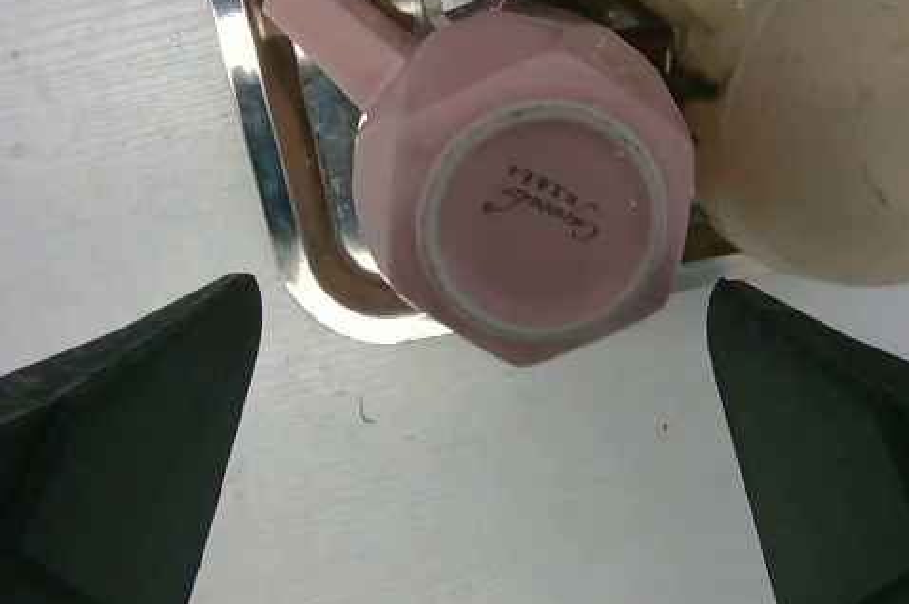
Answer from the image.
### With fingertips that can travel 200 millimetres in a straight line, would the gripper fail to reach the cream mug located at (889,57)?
No

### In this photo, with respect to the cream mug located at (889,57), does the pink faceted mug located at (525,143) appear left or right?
left

